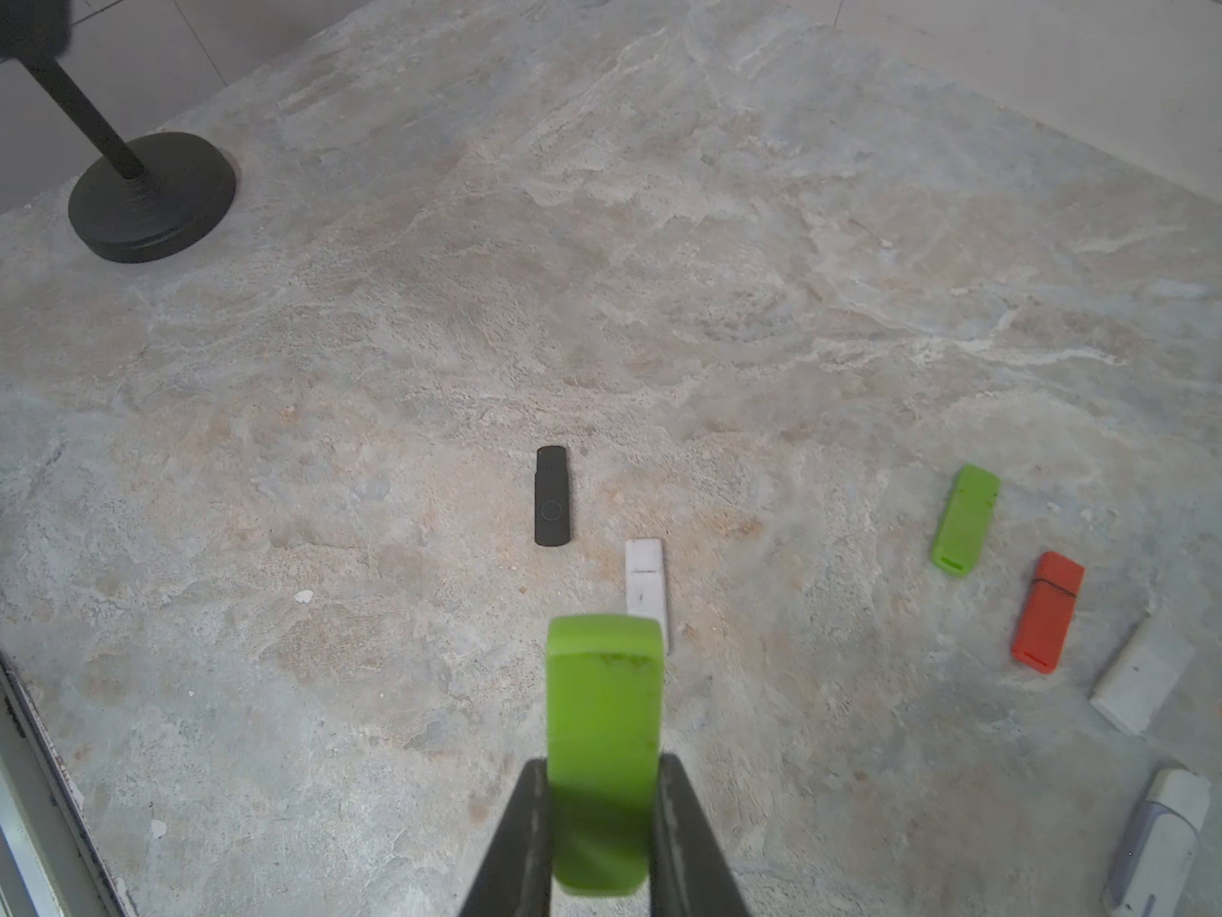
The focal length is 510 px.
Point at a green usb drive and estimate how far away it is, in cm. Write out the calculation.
Location: (974, 491)
Endpoints: (946, 572), (985, 471)
Span in the image = √((985 - 946)² + (572 - 471)²) = 108 px
Real span ≈ 5.7 cm
Depth = focal length · real span / span in the image = 510 · 5.7 / 108 = 26.9 cm
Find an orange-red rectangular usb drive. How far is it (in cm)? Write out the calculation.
Location: (1061, 575)
Endpoints: (1031, 667), (1064, 557)
Span in the image = √((1064 - 1031)² + (667 - 557)²) = 115 px
Real span ≈ 5.5 cm
Depth = focal length · real span / span in the image = 510 · 5.5 / 115 = 24.4 cm
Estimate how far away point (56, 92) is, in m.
0.327
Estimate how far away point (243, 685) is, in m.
0.261
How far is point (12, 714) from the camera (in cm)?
26.2
